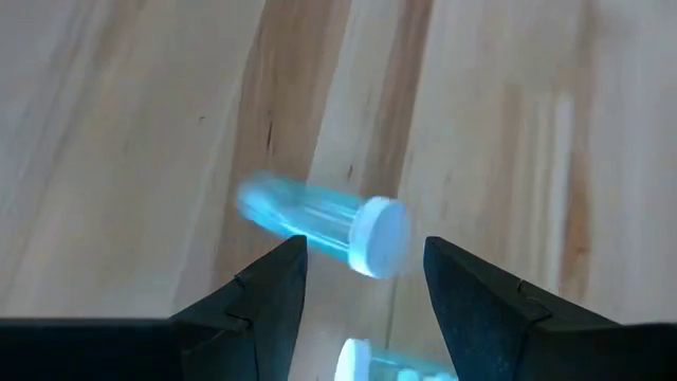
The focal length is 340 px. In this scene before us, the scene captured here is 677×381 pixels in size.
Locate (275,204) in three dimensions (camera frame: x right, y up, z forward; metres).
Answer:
(-0.030, -0.005, 0.158)

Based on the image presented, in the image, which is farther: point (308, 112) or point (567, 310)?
point (308, 112)

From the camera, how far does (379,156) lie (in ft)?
0.56

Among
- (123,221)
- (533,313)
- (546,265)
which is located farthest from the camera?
(546,265)

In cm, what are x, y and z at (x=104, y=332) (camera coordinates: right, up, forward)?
(-2.3, -1.4, 3.4)

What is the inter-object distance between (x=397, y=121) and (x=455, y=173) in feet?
0.13

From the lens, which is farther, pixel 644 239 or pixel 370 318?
pixel 644 239

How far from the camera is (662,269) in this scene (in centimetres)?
18.0

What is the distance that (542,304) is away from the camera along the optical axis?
2.55 inches

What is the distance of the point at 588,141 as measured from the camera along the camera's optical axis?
18.8cm

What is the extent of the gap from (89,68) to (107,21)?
2.6 cm

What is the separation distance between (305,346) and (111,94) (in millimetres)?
148

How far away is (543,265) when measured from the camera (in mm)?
172

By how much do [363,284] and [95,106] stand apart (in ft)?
0.49

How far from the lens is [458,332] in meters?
0.08

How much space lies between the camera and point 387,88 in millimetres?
179

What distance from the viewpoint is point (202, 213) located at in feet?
0.51
